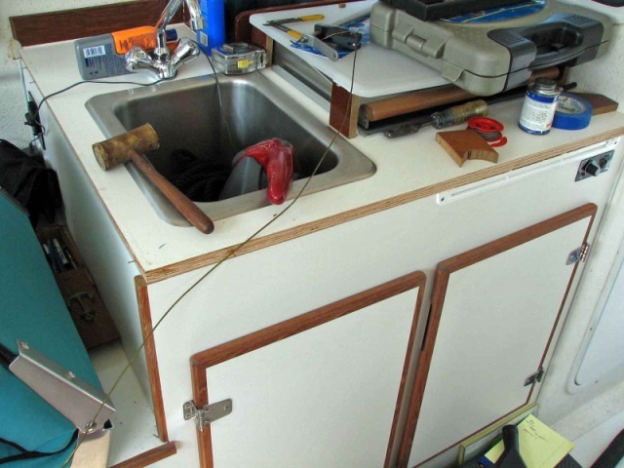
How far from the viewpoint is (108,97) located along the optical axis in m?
1.17

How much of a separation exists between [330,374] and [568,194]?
1.97ft

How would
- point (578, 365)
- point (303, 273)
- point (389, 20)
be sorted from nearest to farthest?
point (303, 273) < point (389, 20) < point (578, 365)

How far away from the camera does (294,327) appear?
0.95 meters

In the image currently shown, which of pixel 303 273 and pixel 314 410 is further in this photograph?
pixel 314 410

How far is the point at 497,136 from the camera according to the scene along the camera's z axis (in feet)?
3.54

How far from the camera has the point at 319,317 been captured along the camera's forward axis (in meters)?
0.97

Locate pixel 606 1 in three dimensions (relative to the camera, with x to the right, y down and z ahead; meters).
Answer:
(0.57, -0.45, 1.16)

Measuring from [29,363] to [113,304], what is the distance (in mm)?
357

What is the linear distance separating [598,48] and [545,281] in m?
0.49

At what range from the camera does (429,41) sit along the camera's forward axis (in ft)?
3.40

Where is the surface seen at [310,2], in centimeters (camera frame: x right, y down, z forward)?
(0, -56, 145)

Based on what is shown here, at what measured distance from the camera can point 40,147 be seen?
152cm

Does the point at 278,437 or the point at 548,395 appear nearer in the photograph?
the point at 278,437

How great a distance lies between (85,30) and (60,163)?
432 millimetres

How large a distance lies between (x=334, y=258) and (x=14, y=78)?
1050 millimetres

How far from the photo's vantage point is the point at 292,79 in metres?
1.25

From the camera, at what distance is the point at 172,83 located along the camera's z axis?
1.25 m

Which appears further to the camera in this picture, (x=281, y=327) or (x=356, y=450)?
(x=356, y=450)

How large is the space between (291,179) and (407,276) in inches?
11.1

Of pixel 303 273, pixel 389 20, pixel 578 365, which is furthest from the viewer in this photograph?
pixel 578 365

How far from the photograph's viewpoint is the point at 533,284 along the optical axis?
4.24 ft

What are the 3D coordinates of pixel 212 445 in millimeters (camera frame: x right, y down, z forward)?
(-168, 354, 1008)
